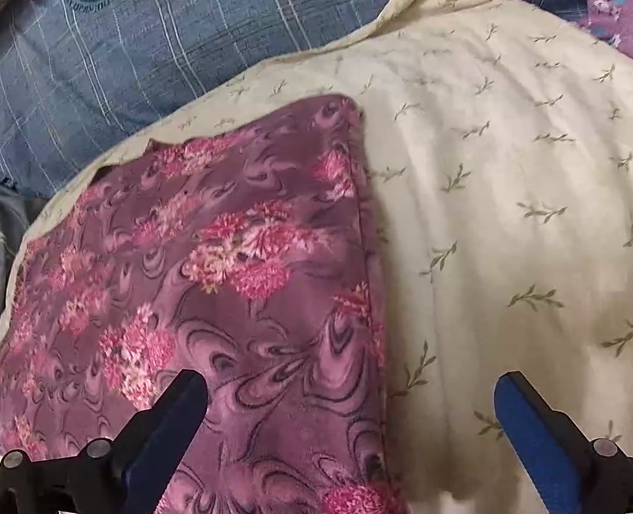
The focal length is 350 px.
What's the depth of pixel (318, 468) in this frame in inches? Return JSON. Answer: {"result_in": 4.1}
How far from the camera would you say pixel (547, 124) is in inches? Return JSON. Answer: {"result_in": 7.0}
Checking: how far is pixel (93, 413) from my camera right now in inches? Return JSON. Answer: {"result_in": 6.5}
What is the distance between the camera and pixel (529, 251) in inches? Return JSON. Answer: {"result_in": 5.7}
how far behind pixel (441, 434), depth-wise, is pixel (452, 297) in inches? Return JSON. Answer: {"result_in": 1.0}
